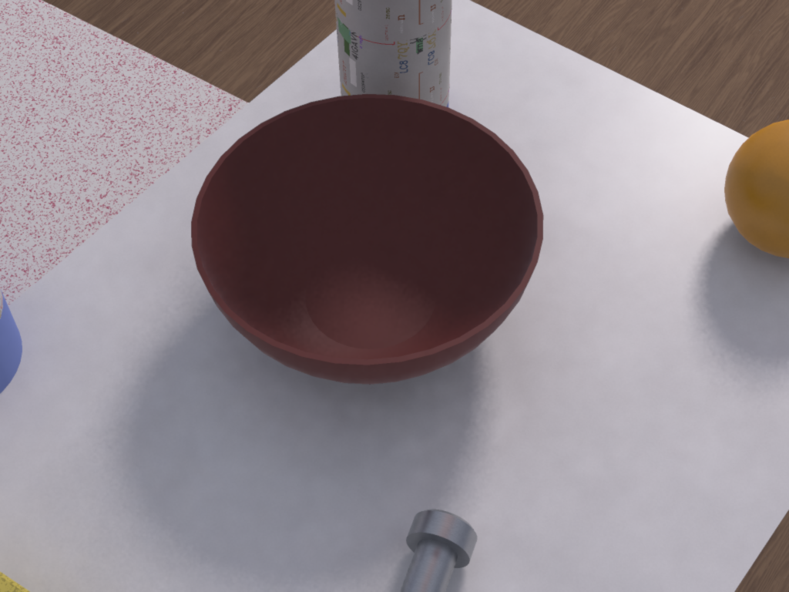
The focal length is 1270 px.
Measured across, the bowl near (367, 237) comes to 17.4cm.
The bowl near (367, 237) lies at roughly 71.0cm from the camera.
